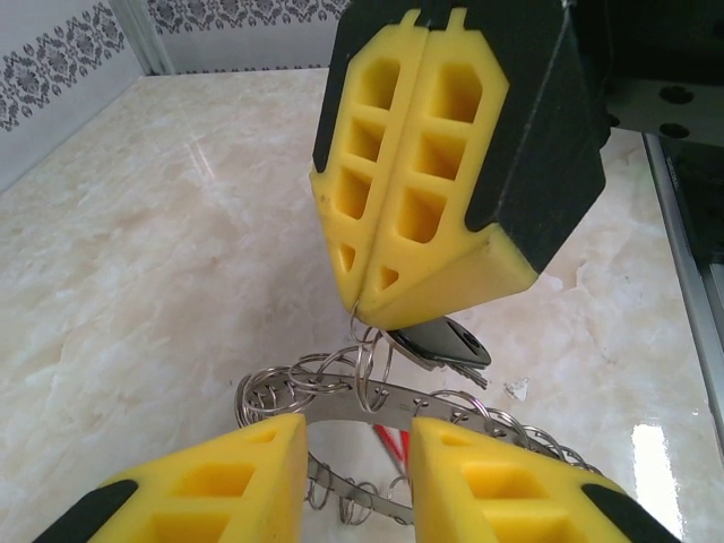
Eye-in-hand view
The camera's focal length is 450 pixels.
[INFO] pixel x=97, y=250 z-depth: 432 mm
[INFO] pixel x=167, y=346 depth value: 338 mm
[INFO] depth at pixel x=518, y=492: 71 mm
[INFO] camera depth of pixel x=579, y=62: 75 mm
